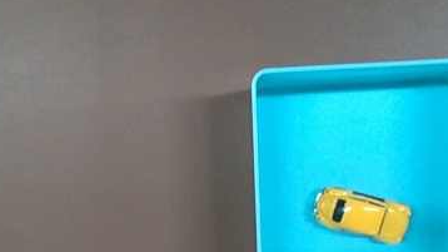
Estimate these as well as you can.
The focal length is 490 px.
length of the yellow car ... 4 in
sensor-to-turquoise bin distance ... 22 in
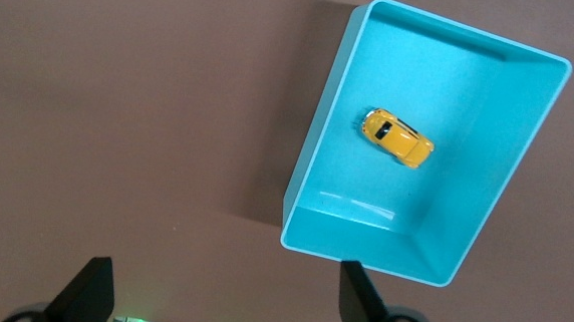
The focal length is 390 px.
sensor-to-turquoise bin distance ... 21 in
